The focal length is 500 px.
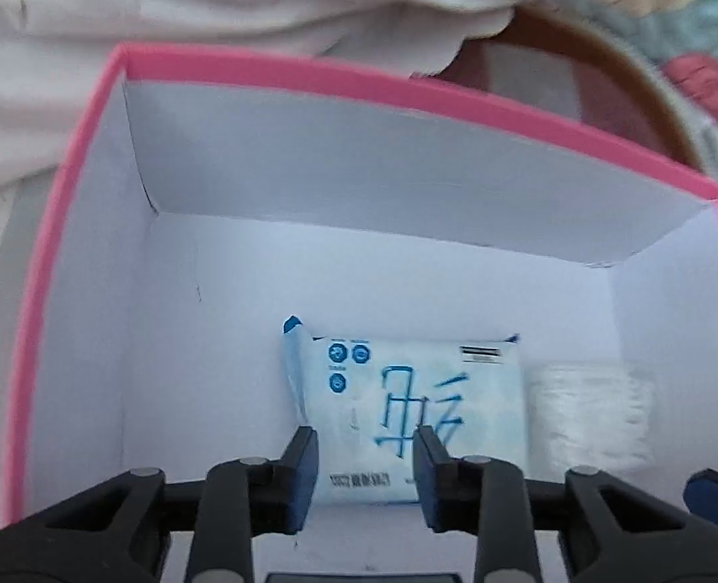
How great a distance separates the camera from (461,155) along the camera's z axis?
0.199 meters

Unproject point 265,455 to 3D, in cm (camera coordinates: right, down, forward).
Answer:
(-4.1, 7.1, 20.7)

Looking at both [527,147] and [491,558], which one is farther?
[527,147]

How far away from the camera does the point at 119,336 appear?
0.187m

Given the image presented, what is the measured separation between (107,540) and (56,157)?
8.77 inches

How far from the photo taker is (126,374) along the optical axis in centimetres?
20.0

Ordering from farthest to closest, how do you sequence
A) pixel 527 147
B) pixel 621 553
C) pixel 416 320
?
1. pixel 416 320
2. pixel 527 147
3. pixel 621 553

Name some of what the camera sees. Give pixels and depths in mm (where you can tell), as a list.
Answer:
- pink box (43, 284): 109 mm
- tissue packet (408, 405): 208 mm
- clear pouch (589, 418)

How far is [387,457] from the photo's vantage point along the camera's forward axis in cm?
19.9

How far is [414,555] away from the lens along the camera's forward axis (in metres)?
0.203

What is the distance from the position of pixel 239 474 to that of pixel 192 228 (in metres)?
0.171

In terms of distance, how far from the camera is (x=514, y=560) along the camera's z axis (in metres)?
0.062

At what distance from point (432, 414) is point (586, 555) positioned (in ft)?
0.468

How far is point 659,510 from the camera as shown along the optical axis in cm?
7.1

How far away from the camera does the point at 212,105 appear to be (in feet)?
0.548

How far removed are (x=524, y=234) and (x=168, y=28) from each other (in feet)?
0.697

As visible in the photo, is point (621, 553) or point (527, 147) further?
point (527, 147)

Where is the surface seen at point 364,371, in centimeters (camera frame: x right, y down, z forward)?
(0.2, 3.3, 20.6)
